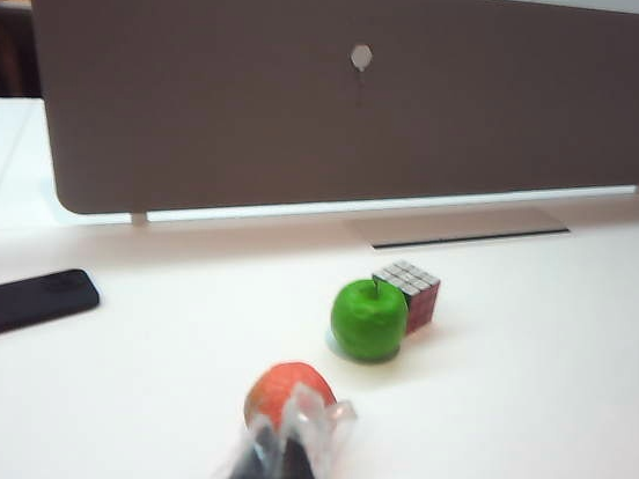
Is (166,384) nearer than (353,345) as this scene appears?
Yes

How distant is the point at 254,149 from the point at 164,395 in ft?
1.285

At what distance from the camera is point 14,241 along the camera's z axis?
68.8 cm

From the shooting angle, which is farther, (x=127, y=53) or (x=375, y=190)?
(x=375, y=190)

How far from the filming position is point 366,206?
901 millimetres

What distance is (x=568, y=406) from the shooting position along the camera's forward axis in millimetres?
510

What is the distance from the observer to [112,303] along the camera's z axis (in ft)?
1.936

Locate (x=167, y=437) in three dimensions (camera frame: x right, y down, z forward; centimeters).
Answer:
(-12.4, 16.2, 43.4)

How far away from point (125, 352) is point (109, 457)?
0.126m

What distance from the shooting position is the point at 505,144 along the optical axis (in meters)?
0.902

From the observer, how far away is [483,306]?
2.146 feet

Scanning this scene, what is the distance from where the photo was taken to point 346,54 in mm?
732

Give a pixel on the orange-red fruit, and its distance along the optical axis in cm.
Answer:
(286, 395), 39.5 cm

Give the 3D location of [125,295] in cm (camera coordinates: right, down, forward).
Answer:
(-22.1, 6.4, 60.6)

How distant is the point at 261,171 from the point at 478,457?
491 millimetres

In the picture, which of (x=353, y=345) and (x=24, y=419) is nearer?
(x=24, y=419)

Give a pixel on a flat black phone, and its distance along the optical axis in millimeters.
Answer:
(17, 303), 555 millimeters

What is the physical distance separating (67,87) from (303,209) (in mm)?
383

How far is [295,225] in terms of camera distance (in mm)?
810
